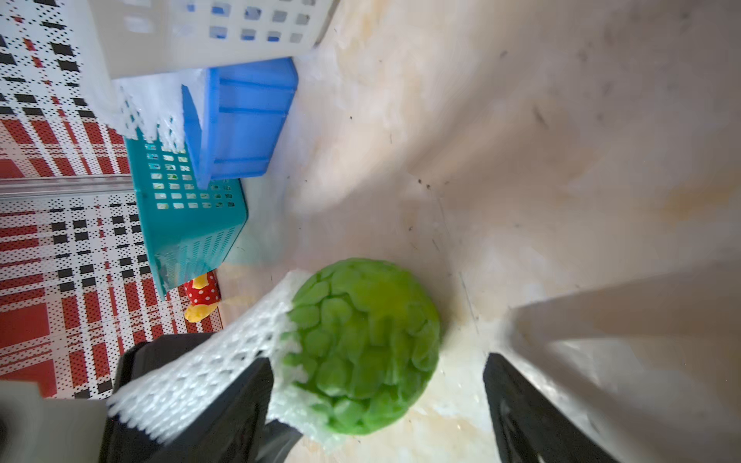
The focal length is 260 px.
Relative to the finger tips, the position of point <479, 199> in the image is higher.
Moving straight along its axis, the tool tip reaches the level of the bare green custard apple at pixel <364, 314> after 0.014m.
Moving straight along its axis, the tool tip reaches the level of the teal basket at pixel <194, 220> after 0.200m.
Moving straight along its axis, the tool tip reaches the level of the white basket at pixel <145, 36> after 0.064m.
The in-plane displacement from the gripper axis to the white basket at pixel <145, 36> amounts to 0.095m to the left and 0.106m up.
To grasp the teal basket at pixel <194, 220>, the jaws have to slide left.
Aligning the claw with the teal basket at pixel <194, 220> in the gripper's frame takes 0.204m to the left and 0.036m down.
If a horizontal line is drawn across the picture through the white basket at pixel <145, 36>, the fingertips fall below it.
